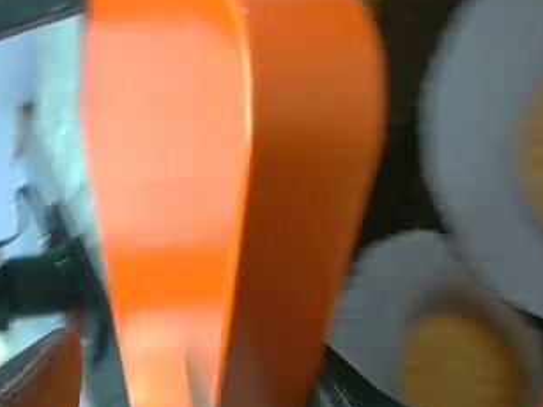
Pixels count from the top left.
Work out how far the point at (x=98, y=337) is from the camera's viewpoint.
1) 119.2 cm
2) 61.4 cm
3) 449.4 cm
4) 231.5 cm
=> 2) 61.4 cm
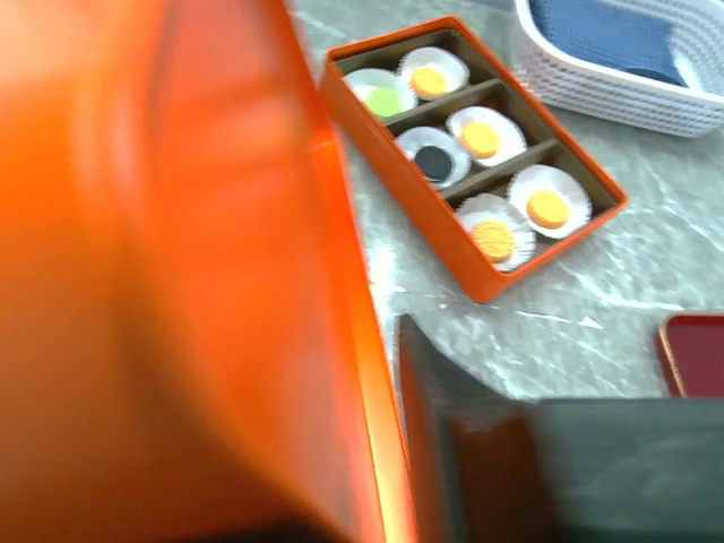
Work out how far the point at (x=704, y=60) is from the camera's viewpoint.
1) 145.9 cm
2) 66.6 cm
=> 2) 66.6 cm
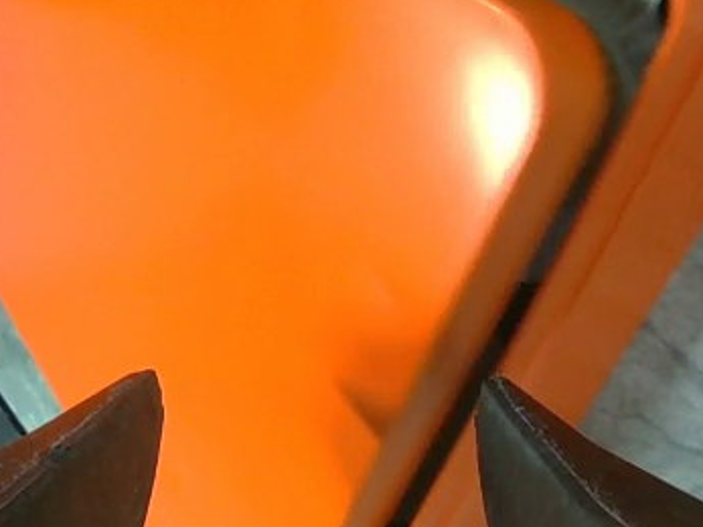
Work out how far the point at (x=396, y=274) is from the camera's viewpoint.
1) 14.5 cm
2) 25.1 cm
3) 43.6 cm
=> 1) 14.5 cm
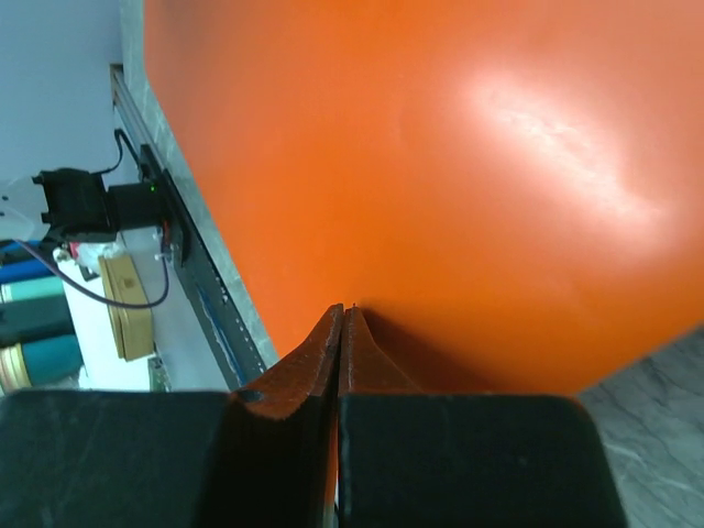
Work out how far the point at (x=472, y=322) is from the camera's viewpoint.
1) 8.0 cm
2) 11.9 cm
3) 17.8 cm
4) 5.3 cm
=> 2) 11.9 cm
